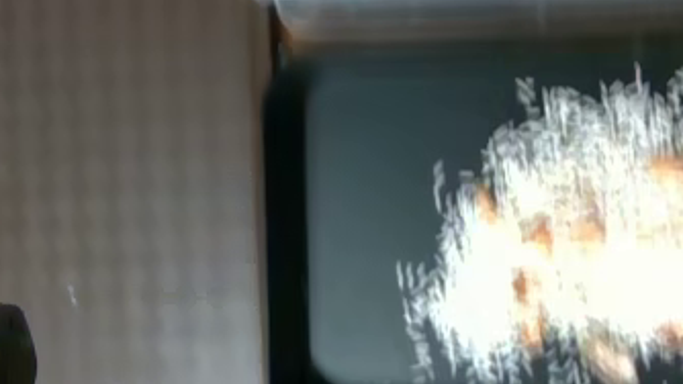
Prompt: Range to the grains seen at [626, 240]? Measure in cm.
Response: That's 29.2 cm.

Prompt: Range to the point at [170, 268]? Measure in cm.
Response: That's 33.3 cm.

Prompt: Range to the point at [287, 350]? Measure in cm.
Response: That's 31.0 cm.

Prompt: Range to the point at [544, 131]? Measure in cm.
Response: That's 29.4 cm.

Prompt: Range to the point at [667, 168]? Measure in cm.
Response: That's 28.7 cm.

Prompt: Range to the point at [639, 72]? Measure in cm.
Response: That's 28.5 cm.

